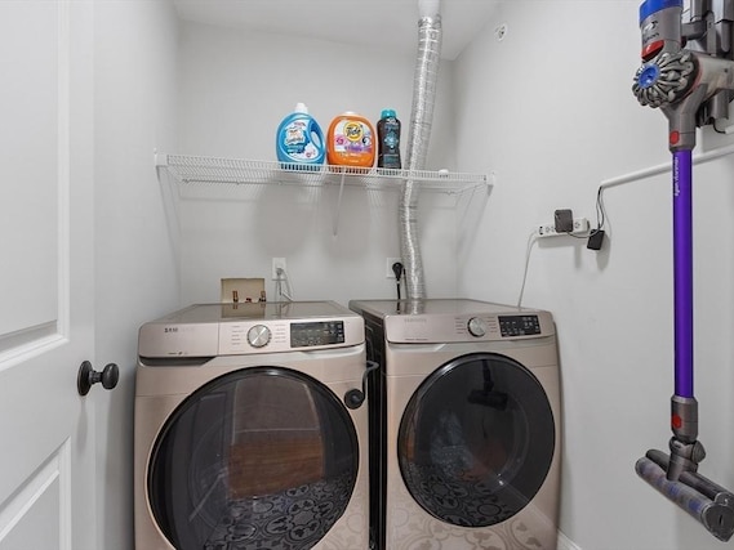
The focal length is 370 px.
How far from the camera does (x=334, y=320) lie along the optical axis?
4.13 feet

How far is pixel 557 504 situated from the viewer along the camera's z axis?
137 cm

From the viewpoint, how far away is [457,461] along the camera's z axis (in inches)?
51.6

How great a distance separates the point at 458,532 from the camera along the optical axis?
4.27 ft

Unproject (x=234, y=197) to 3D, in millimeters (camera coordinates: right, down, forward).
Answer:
(-706, -412, 1954)

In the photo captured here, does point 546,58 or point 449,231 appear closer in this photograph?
point 546,58

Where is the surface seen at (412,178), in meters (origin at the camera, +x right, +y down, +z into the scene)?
(0.23, -0.48, 1.83)

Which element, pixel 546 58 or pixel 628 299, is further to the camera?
pixel 546 58

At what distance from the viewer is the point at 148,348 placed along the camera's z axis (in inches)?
43.2

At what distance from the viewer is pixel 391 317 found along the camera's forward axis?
1.29 metres

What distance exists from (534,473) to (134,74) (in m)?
1.99

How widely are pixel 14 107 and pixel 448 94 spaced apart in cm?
218

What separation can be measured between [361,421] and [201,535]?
588 millimetres

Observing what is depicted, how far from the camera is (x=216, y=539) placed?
3.75 feet

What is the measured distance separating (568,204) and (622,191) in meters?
0.23

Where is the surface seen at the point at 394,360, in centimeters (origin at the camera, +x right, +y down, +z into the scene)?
(9, 29, 126)

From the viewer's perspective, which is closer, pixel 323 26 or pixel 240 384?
pixel 240 384

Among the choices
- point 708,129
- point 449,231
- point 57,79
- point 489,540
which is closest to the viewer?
point 57,79

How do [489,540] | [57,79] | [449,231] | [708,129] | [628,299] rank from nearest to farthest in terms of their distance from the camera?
1. [57,79]
2. [708,129]
3. [628,299]
4. [489,540]
5. [449,231]

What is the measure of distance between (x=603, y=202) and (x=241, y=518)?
1.55 m

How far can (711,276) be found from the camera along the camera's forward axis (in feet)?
2.96

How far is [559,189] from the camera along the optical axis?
4.58ft

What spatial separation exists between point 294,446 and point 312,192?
1333mm
